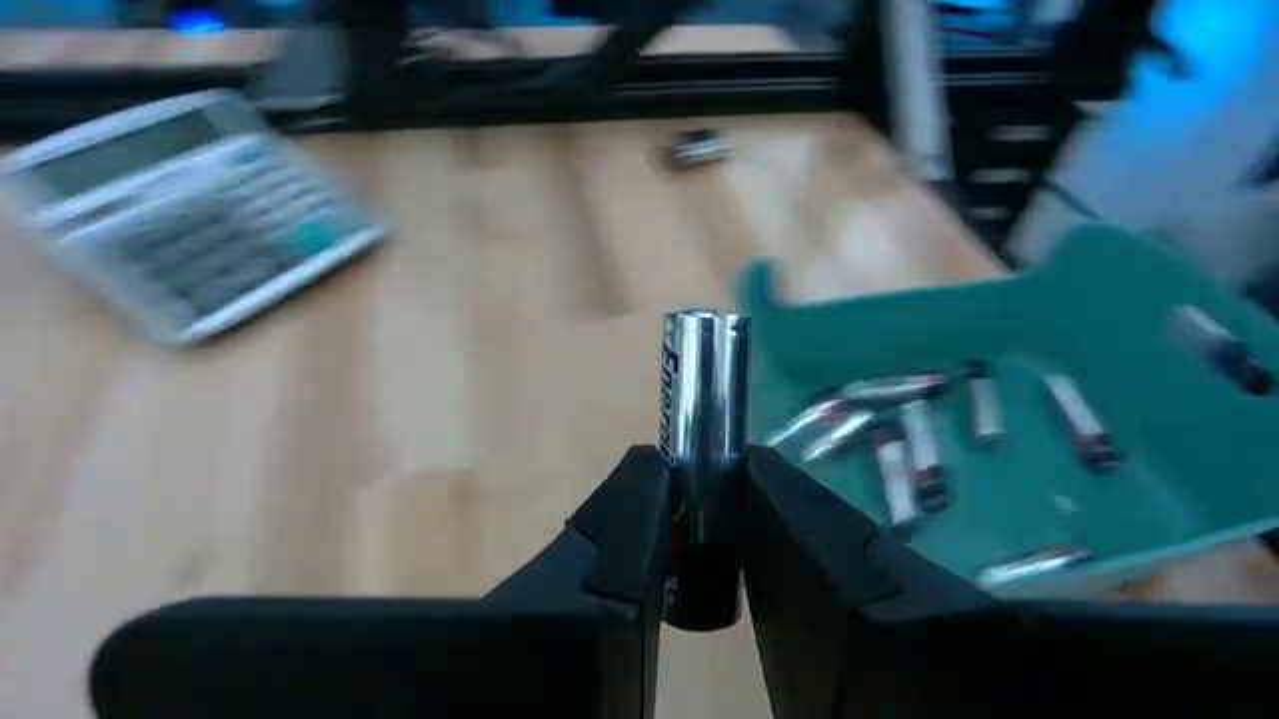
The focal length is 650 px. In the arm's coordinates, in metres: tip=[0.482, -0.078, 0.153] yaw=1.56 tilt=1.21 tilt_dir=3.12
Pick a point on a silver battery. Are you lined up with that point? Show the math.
Silver battery: at (704, 332)
Going straight down, the gripper lands at: (705, 479)
Offset right in the picture ≈ -0.001 m
Offset up in the picture ≈ 0.009 m
Picture right, in the arm's axes = (cos(yaw), sin(yaw)) = (cos(1.56), sin(1.56)) = (0.011, 1.000)
Picture up, in the arm's axes = (-sin(yaw), cos(yaw)) = (-1.000, 0.011)
Move = offset right * picture right + offset up * picture up = -0.001 * (0.011, 1.000) + 0.009 * (-1.000, 0.011) = (-0.009, -0.001) m
Target = tip + move = (0.482, -0.078) + (-0.009, -0.001) = (0.473, -0.079) m
Distance to move = sqrt((-0.009)^2 + (-0.001)^2) = 0.009 m
Lined up (within 0.02 m)? 0.009 < 0.02, so yes
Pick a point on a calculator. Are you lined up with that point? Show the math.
Calculator: at (180, 208)
Going straight down, the gripper lands at: (705, 479)
Offset right in the picture ≈ -0.256 m
Offset up in the picture ≈ 0.244 m
Picture right, in the arm's axes = (cos(yaw), sin(yaw)) = (cos(1.56), sin(1.56)) = (0.011, 1.000)
Picture up, in the arm's axes = (-sin(yaw), cos(yaw)) = (-1.000, 0.011)
Move = offset right * picture right + offset up * picture up = -0.256 * (0.011, 1.000) + 0.244 * (-1.000, 0.011) = (-0.247, -0.253) m
Target = tip + move = (0.482, -0.078) + (-0.247, -0.253) = (0.235, -0.331) m
Distance to move = sqrt((-0.247)^2 + (-0.253)^2) = 0.354 m
Lined up (within 0.02 m)? 0.354 >= 0.02, so no
